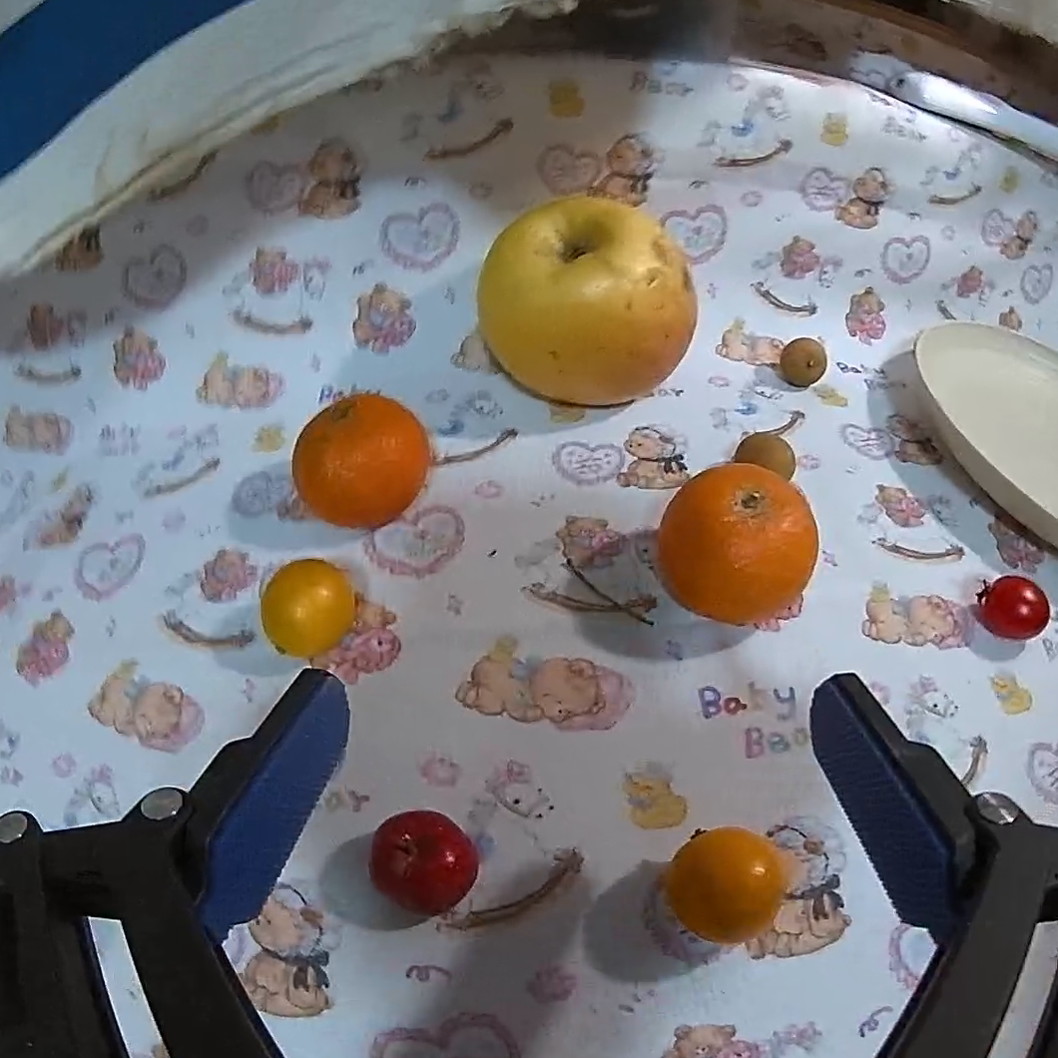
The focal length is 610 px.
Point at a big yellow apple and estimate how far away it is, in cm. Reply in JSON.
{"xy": [586, 291], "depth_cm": 21.0}
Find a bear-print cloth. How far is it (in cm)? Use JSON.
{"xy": [104, 431], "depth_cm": 25.0}
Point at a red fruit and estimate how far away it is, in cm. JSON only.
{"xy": [425, 859], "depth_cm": 11.8}
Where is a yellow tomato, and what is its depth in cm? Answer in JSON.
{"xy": [308, 603], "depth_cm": 16.2}
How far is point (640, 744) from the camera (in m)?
0.160
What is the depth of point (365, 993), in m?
0.106
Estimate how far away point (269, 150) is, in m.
0.207
